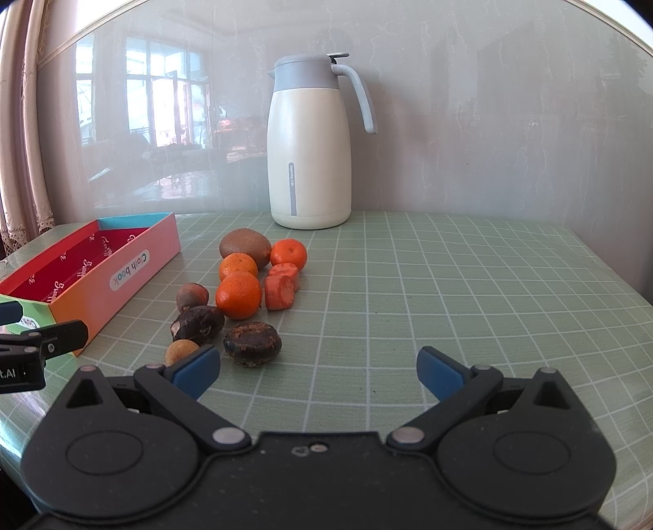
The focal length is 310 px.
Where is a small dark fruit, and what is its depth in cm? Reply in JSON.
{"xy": [252, 345], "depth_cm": 19.2}
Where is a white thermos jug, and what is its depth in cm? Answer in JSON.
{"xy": [309, 149], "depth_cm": 39.1}
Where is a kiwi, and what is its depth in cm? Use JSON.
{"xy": [248, 241], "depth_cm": 31.4}
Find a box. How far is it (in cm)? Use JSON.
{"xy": [89, 273], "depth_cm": 22.1}
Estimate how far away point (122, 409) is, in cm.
5.7
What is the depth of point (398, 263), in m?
0.343
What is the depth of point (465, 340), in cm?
22.3
